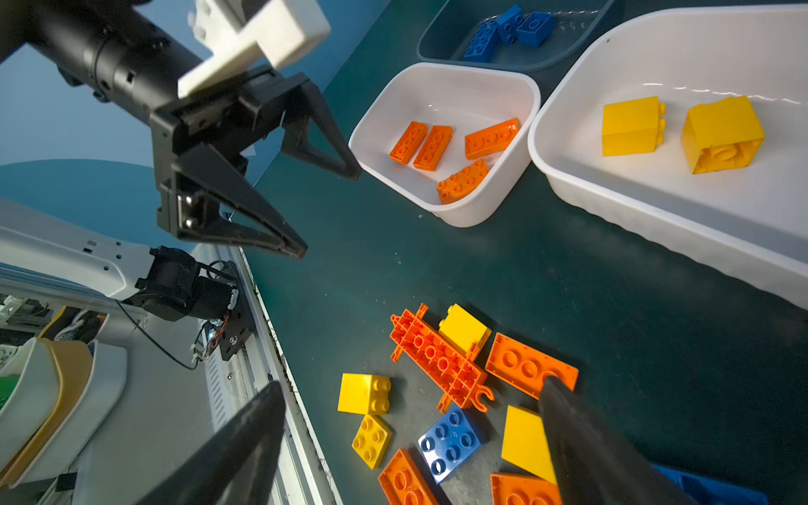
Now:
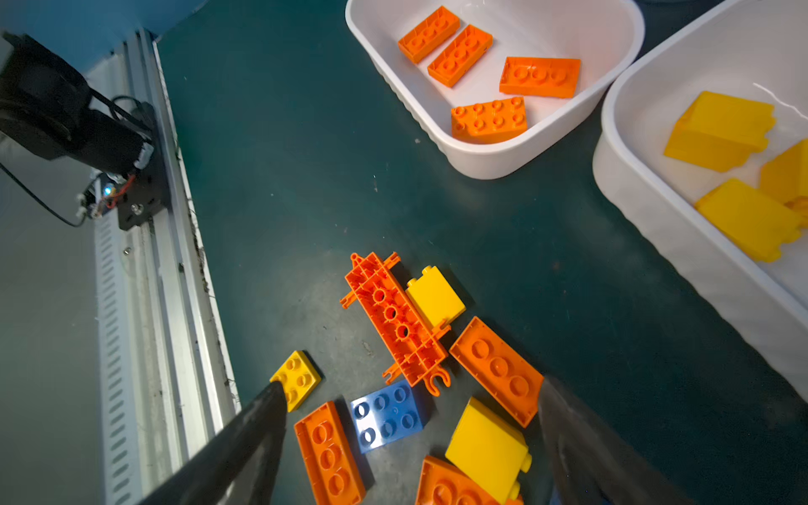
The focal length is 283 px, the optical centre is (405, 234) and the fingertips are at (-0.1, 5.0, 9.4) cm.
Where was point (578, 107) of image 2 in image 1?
[514, 150]
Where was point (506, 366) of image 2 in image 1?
[535, 366]
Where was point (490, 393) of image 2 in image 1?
[529, 394]
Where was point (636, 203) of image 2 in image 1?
[587, 200]
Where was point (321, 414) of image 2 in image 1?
[398, 462]
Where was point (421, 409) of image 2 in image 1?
[477, 428]
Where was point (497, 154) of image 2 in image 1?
[469, 203]
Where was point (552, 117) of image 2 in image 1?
[498, 163]
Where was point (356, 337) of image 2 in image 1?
[411, 385]
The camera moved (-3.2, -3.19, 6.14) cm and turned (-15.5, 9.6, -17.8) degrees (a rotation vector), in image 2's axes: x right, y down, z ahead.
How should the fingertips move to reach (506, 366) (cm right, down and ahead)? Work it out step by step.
In image 1: (535, 366)
Lens distortion: small
With the camera's turn undone = (535, 366) rotated by (15.5, -9.6, 17.8) degrees = (444, 300)
Shift in y = 300 - 366 = -66 px
Pixels from centre = 300 - 234 = 66 px
Depth = (focal length * move down - pixels from centre * move ahead) / shift = (283 * (-3.19) - 66 * 6.14) / (-66) = (-902.77 - 405.24) / (-66) = -1308.01 / (-66) = 19.8 cm
Right of the camera: about 7.1 cm
Down from the camera: about 8.7 cm
From the fingertips = (right, down, depth) - fingertips = (7.1, 8.7, 19.8) - (-0.1, 5.0, 9.4) = (7.2, 3.7, 10.4) cm
Between the fingers? no
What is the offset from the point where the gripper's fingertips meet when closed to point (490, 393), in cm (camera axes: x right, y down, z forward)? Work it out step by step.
In image 1: (529, 394)
Lens distortion: small
With the camera's turn undone = (529, 394) rotated by (15.5, -9.6, 17.8) degrees = (431, 319)
Shift in y = 319 - 393 = -74 px
Pixels from centre = 319 - 234 = 85 px
Depth = (focal length * move down - pixels from centre * move ahead) / shift = (283 * (-3.19) - 85 * 6.14) / (-74) = (-902.77 - 521.9) / (-74) = -1424.67 / (-74) = 19.3 cm
Right of the camera: about 5.8 cm
Down from the camera: about 10.3 cm
From the fingertips = (right, down, depth) - fingertips = (5.8, 10.3, 19.3) - (-0.1, 5.0, 9.4) = (5.9, 5.3, 9.9) cm
Between the fingers? no
